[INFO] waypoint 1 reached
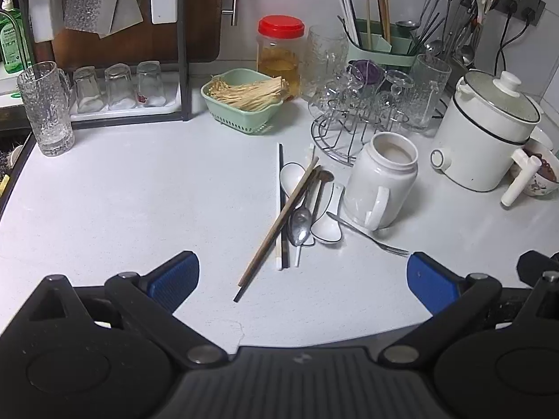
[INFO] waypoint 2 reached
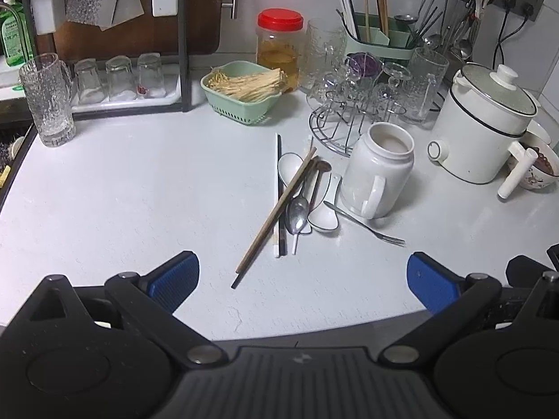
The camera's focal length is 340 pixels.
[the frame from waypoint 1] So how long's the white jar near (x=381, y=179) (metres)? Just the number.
0.147
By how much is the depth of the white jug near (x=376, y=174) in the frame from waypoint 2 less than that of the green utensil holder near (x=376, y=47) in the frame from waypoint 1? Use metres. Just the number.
0.242
